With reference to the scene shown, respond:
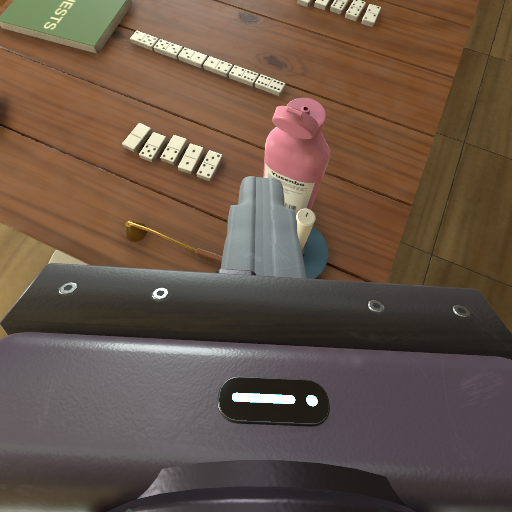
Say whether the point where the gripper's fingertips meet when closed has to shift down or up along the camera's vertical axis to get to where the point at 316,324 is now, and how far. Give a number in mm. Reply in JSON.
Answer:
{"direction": "down", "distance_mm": 46}

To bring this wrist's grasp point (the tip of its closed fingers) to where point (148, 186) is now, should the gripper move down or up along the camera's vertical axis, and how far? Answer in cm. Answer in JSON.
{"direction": "up", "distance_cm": 8.0}

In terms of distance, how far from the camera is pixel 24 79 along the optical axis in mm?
572

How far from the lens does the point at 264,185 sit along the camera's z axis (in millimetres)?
147

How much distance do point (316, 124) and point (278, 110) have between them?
0.114 ft

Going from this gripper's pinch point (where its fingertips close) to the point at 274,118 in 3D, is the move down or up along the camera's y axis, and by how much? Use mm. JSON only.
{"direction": "up", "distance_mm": 88}

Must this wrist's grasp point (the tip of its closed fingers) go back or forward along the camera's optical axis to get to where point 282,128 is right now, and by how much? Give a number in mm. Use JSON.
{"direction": "forward", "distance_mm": 129}

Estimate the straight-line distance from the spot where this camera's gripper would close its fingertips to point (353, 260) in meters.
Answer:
0.34

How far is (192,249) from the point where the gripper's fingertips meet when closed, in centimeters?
30.8

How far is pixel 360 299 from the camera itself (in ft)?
0.25

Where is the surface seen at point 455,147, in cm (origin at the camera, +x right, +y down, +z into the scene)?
(90.9, -49.5, 142.7)

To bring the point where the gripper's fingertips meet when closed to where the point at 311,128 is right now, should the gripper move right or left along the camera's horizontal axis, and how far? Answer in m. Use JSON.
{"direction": "right", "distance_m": 0.045}

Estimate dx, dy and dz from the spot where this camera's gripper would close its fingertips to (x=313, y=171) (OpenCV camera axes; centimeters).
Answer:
(6.3, -6.4, 19.3)

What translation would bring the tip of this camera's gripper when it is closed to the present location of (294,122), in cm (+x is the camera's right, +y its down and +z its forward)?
(3.0, -8.0, 10.1)

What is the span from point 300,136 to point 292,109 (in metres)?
0.04

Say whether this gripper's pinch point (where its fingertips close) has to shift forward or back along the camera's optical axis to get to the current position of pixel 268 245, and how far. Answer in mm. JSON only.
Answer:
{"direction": "back", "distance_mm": 50}

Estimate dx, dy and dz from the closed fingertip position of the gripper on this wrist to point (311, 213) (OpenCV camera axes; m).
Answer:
(0.060, -0.016, 0.189)

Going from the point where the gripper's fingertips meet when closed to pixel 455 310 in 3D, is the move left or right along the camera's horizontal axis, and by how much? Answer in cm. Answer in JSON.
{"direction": "right", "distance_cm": 4.5}

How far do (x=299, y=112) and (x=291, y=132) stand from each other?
0.113 ft

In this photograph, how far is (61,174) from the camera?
507 millimetres
